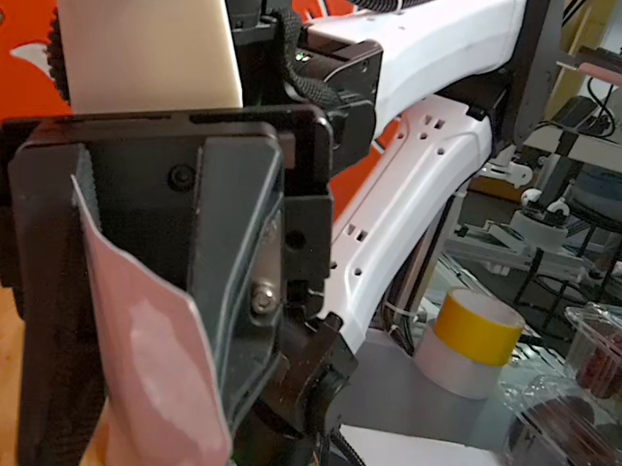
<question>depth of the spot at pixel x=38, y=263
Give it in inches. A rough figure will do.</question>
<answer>It's about 5 in away.</answer>
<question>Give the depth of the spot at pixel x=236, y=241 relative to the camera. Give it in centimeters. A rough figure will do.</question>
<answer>Approximately 13 cm.</answer>
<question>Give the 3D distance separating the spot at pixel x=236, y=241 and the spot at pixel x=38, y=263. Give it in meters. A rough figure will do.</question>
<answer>My estimate is 0.05 m.</answer>
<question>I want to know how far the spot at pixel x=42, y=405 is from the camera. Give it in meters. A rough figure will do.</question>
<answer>The spot at pixel x=42, y=405 sits about 0.11 m away.</answer>
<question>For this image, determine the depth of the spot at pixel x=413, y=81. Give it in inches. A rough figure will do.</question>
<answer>Its depth is about 14 in.</answer>
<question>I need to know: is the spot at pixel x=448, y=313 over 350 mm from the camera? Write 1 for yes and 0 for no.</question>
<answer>1</answer>
